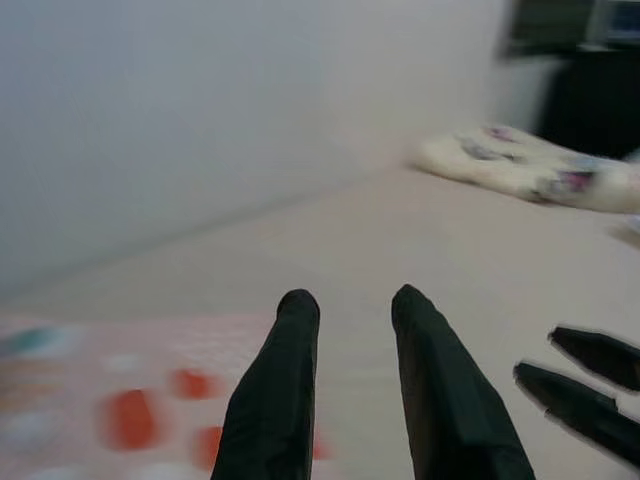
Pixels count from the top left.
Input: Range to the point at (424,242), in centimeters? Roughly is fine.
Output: Approximately 94 cm.
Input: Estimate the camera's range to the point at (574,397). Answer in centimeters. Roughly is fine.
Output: 27 cm.
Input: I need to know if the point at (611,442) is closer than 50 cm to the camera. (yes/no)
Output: Yes.
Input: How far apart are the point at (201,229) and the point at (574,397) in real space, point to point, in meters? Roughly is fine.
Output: 0.82 m
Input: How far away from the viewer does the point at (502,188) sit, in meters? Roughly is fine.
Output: That's 1.19 m.
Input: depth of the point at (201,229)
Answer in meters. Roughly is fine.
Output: Its depth is about 0.94 m.
